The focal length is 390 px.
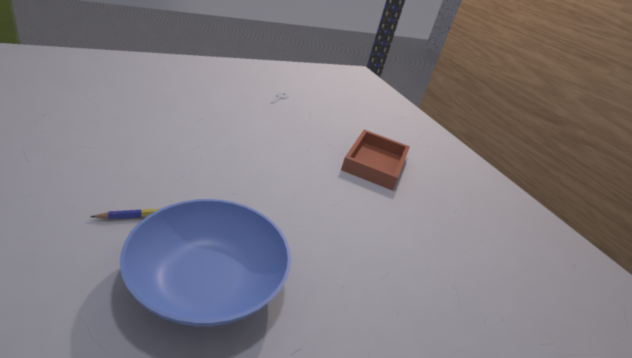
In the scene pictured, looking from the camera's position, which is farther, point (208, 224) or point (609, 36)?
point (609, 36)

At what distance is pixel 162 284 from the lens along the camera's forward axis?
1.053 ft

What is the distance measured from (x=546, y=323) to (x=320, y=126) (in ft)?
1.328

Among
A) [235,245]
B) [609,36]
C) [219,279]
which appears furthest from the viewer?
[609,36]

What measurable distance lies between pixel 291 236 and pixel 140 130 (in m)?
0.262

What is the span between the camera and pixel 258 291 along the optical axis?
329 mm

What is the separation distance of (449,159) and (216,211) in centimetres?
41.4

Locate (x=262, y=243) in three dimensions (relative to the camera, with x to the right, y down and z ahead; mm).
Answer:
(-51, 61, 367)

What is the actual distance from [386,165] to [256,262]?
11.07 inches

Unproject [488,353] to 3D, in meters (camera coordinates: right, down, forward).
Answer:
(0.153, 0.154, 0.342)

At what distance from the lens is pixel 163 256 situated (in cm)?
34.1

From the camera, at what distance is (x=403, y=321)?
0.350 m

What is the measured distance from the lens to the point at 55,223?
35.5 centimetres

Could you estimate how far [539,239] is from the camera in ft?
1.650

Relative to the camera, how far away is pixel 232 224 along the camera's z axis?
0.379 meters

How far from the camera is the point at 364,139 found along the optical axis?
609mm

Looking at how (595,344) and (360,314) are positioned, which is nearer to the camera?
(360,314)

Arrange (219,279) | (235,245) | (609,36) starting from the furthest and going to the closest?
(609,36), (235,245), (219,279)

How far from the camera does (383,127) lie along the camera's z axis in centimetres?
68.3

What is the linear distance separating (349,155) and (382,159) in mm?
75

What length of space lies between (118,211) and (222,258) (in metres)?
0.113

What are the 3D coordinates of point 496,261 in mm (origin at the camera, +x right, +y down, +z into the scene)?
(210, 96, 448)

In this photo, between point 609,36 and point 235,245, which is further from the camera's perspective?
point 609,36
